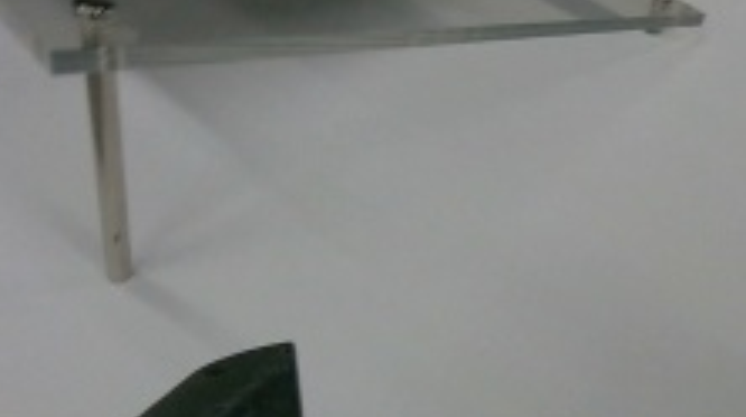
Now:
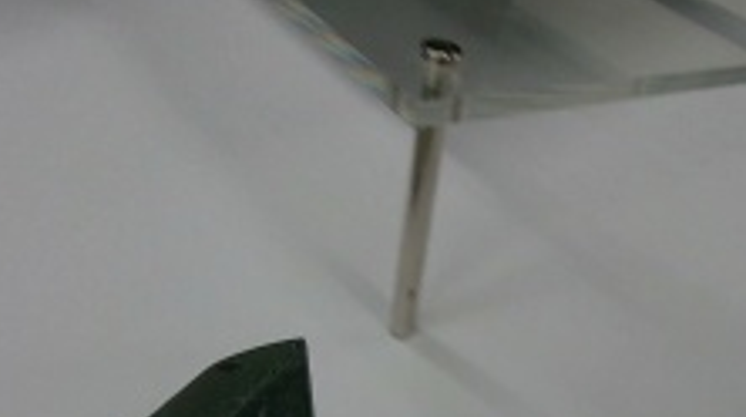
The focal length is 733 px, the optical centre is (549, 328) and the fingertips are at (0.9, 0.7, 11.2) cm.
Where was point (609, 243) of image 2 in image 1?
[329, 190]
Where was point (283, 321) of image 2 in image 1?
out of view
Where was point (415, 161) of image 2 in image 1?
[92, 108]
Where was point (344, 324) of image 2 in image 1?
[58, 270]
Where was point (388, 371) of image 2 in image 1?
[106, 317]
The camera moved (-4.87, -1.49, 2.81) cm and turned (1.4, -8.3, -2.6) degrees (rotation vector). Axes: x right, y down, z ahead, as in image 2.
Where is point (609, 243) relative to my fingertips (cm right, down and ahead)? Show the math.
Match in image 1: (329, 190)
Lens distortion: small
Without the rotation = (329, 190) rotated by (-1.4, 8.3, 2.6) degrees = (447, 205)
Shift in x = 447 − 609 = -162 px
Pixels from centre = 447 − 549 = -102 px
Depth = (focal length × move right − pixels from centre × move ahead) ÷ shift = (733 × (-4.87) − (-102) × 2.81) ÷ (-162) = (-3569.71 − (-286.62)) ÷ (-162) = -3283.09 ÷ (-162) = 20.3 cm
Right of the camera = (x − centre x) × depth ÷ focal length = (609 − 549) × 20.3 ÷ 733 = 1.7 cm
Down from the camera = (y − centre y) × depth ÷ focal length = (243 − 328) × 20.3 ÷ 733 = -2.4 cm
Offset = (right, down, depth) − fingertips = (1.7, -2.4, 20.3) − (0.9, 0.7, 11.2) = (0.8, -3.1, 9.1) cm
Between the fingers? no
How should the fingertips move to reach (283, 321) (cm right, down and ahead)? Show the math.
Match in image 1: out of view, so can't triangulate
Estimated depth ≈ 17.8 cm
Right of the camera = (x − centre x) × depth ÷ focal length = (283 − 549) × 17.8 ÷ 733 = -6.5 cm
Down from the camera = (y − centre y) × depth ÷ focal length = (321 − 328) × 17.8 ÷ 733 = -0.2 cm
Offset = (right, down, depth) − fingertips = (-6.5, -0.2, 17.8) − (0.9, 0.7, 11.2) = (-7.4, -0.9, 6.6) cm
Between the fingers? no
